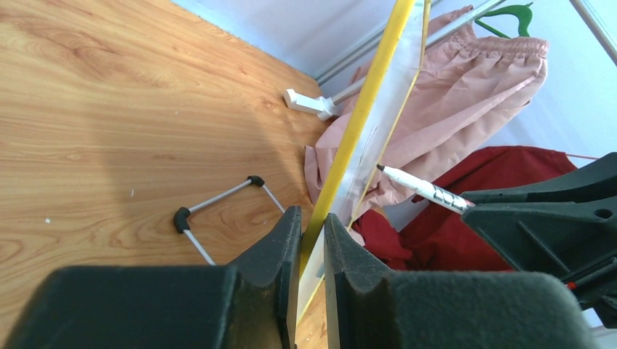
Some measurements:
How far away along the pointing direction is the marker located at (x=436, y=194) from the gripper fingertips? (Unit: cm) Reply in plain English. The marker located at (x=436, y=194) is 4.2 cm ahead.
Give the lateral move that would center the gripper on the marker located at (x=436, y=194). (Unit: cm) Reply in plain English. About 7.9 cm right.
